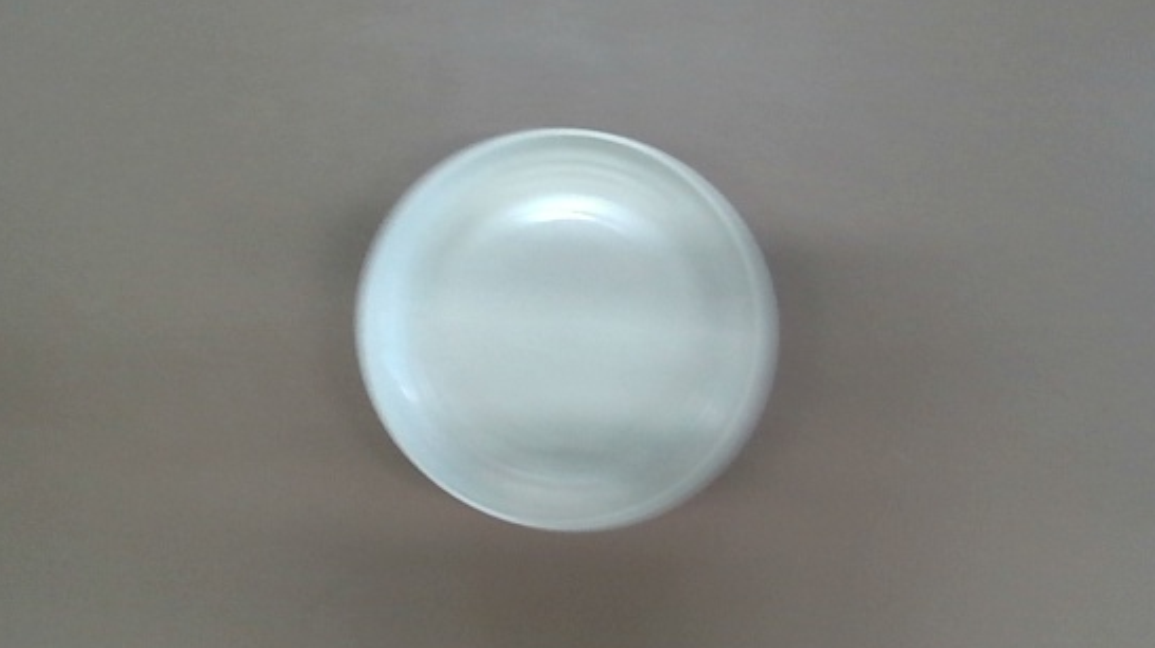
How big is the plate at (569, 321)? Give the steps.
Actual size ~ 20.2 cm
Opposite edges: (357, 329), (775, 329)
Size in the image = 775 - 357 = 418 px
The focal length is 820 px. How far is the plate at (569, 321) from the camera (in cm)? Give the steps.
Depth = focal length * actual size / size in the image = 820 * 20.2 / 418 = 39.6 cm
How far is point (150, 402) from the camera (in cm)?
43.3
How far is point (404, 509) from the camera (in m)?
0.45
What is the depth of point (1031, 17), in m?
0.37
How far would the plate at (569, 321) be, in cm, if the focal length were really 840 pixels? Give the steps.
Depth = focal length * actual size / size in the image = 840 * 20.2 / 418 = 40.6 cm
